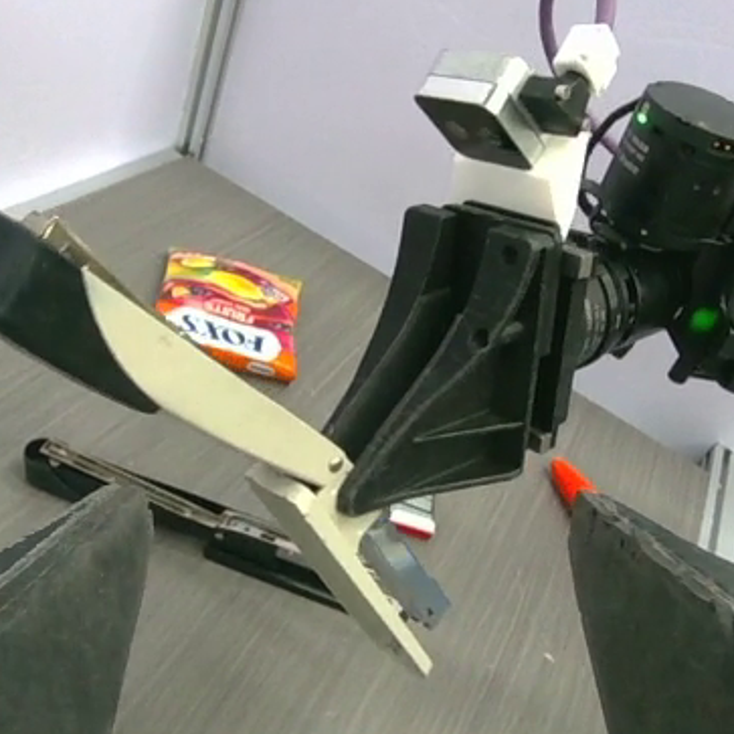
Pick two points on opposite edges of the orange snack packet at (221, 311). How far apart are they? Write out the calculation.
Real span ≈ 12.0 cm
Edges: (161, 296), (293, 329)
Span in the image = √((293 − 161)² + (329 − 296)²) = 136 px
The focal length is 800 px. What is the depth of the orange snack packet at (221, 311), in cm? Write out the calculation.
Depth = focal length × real span ÷ span in the image = 800 × 12.0 ÷ 136 = 70.6 cm
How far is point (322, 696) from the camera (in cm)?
50.8
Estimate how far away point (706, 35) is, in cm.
70.4
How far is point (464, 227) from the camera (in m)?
0.317
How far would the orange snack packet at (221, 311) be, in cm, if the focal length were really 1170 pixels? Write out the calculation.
Depth = focal length × real span ÷ span in the image = 1170 × 12.0 ÷ 136 = 103.2 cm
